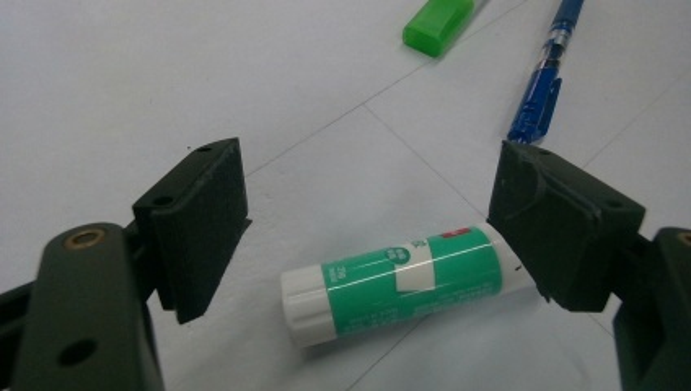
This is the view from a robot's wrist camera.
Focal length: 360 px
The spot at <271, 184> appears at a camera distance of 15.7 centimetres.
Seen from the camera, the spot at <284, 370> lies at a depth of 12.3 centimetres.
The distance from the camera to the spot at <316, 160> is 16.3 centimetres.
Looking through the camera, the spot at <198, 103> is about 17.8 centimetres away.
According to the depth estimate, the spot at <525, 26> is 20.4 centimetres from the camera.
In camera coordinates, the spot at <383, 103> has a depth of 17.8 centimetres.
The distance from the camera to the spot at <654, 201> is 15.3 centimetres.
